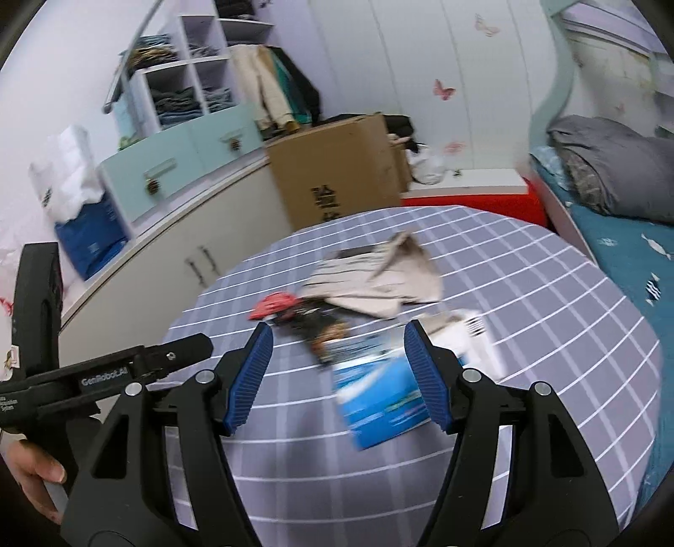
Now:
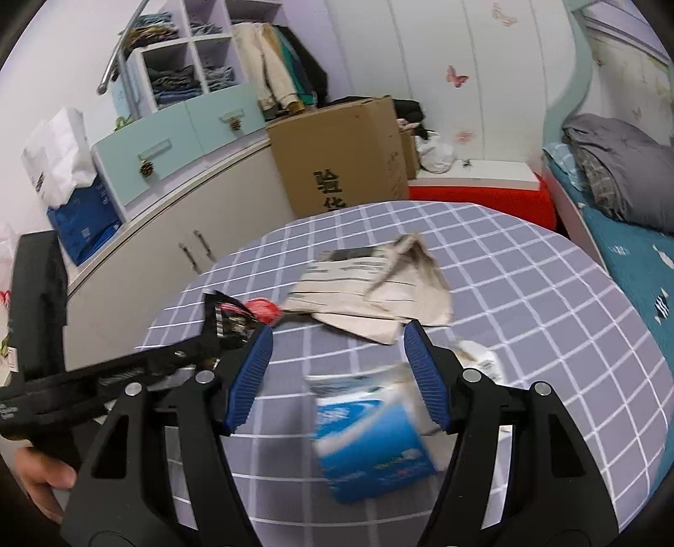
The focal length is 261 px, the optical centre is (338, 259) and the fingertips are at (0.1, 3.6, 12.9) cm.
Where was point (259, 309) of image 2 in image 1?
[279, 299]
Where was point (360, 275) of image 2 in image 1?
[364, 267]
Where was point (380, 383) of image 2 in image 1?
[387, 342]
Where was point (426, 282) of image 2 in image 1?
[420, 269]
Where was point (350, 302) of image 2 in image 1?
[357, 287]
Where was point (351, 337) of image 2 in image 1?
[360, 315]
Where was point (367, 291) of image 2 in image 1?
[370, 278]
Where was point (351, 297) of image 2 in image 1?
[357, 284]
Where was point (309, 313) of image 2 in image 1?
[322, 299]
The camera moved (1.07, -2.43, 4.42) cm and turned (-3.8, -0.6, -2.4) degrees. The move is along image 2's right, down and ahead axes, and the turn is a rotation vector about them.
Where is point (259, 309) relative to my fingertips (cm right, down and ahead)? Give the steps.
Same point in image 1: (279, 299)
Lens distortion: small
Corrected for the turn = (279, 299) rotated by (3.8, 0.6, 2.4) degrees = (281, 279)
Shift in y = 279 − 309 = -30 px
Pixels from centre = 279 − 259 = 20 px
Depth = (focal length × move down − pixels from centre × move ahead) ÷ shift = (261 × (-2.43) − 20 × 4.42) ÷ (-30) = (-634.23 − 88.4) ÷ (-30) = -722.63 ÷ (-30) = 24.1 cm
Right of the camera ≈ -7.6 cm
Down from the camera ≈ 4.8 cm
Offset = (right, down, depth) − fingertips = (-7.6, 4.8, 24.1) − (0.1, 3.6, 12.9) = (-7.7, 1.2, 11.2) cm
Between the fingers? no
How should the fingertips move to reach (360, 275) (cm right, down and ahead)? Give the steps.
Same point in image 1: (364, 267)
Lens distortion: small
Corrected for the turn = (364, 267) rotated by (3.8, 0.6, 2.4) degrees = (367, 251)
Shift in y = 251 − 275 = -24 px
Pixels from centre = 251 − 259 = -8 px
Depth = (focal length × move down − pixels from centre × move ahead) ÷ shift = (261 × (-2.43) − (-8) × 4.42) ÷ (-24) = (-634.23 − (-35.36)) ÷ (-24) = -598.87 ÷ (-24) = 25.0 cm
Right of the camera = (x − centre x) × depth ÷ focal length = (360 − 338) × 25.0 ÷ 261 = 2.1 cm
Down from the camera = (y − centre y) × depth ÷ focal length = (275 − 259) × 25.0 ÷ 261 = 1.5 cm
Offset = (right, down, depth) − fingertips = (2.1, 1.5, 25.0) − (0.1, 3.6, 12.9) = (2.0, -2.1, 12.1) cm
Between the fingers? no
